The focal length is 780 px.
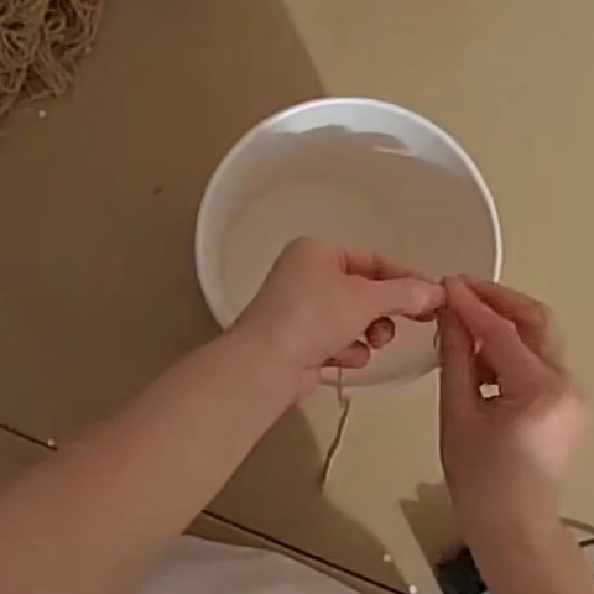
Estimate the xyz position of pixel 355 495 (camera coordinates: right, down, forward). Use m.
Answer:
(0.038, 0.138, 0.565)

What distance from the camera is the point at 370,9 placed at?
62.8cm

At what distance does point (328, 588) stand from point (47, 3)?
42.9 centimetres

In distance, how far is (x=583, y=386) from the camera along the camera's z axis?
2.002ft

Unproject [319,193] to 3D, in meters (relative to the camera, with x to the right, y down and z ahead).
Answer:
(0.012, -0.063, 0.481)

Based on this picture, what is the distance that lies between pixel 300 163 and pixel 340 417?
195 millimetres

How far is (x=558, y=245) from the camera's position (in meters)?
0.63

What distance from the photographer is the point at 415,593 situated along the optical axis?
1.854ft

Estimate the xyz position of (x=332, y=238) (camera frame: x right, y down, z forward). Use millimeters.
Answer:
(20, -37, 498)

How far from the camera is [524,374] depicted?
392 mm

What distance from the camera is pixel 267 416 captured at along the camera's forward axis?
37.6 centimetres

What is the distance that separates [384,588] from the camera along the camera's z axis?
0.56m

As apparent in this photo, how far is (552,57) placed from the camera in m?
0.61

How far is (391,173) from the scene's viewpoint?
515 mm

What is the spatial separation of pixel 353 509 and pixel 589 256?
0.26 metres

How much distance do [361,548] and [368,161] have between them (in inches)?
10.51
